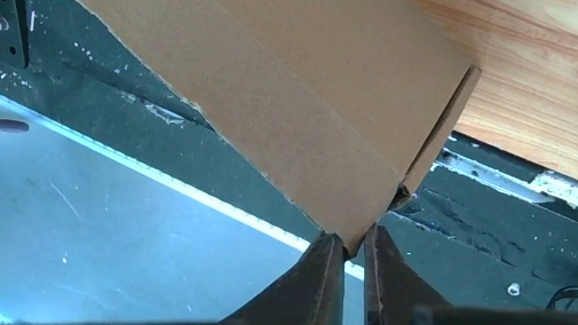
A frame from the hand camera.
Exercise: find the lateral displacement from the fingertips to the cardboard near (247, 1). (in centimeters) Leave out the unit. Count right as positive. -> -2.5
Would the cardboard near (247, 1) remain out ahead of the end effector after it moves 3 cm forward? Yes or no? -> Yes
